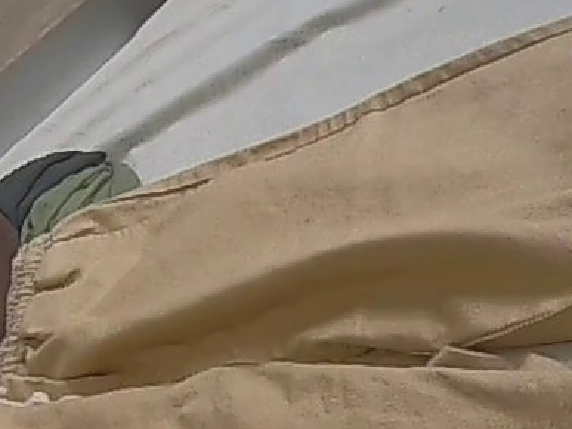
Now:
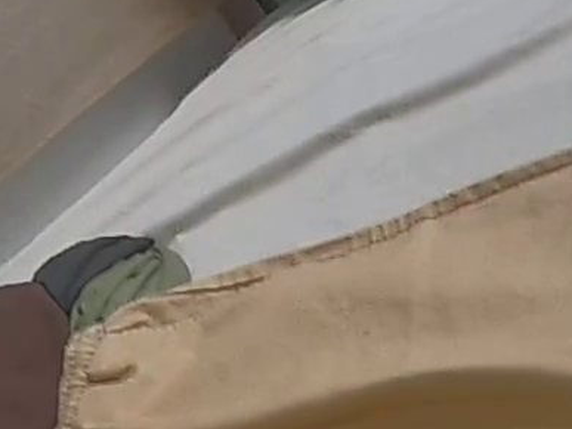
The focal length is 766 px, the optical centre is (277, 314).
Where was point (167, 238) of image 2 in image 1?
[119, 152]
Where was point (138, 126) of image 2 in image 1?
[97, 53]
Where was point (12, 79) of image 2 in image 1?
out of view
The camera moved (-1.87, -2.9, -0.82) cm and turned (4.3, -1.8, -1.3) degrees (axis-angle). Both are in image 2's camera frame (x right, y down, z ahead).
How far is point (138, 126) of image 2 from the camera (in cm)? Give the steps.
Match in image 1: (97, 53)
Lens distortion: too large to triangulate
Depth by eye ≈ 131.4 cm
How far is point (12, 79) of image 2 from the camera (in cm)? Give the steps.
Match in image 1: out of view, so can't triangulate
Depth by eye ≈ 115.1 cm
